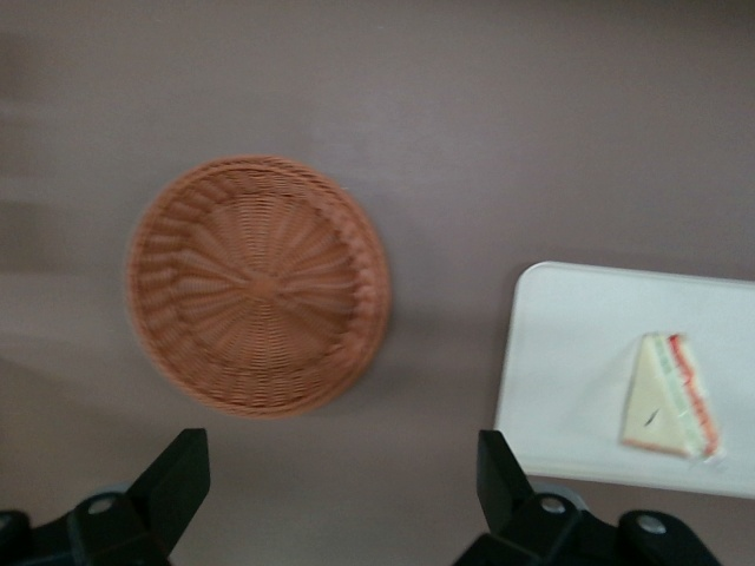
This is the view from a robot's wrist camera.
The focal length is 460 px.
To pick up the reddish-brown wicker basket, how wide is it across? Tell me briefly.

The reddish-brown wicker basket: about 29.3 centimetres.

Let me know the depth of the cream tray. Tell me briefly.

It's 55.6 centimetres away.

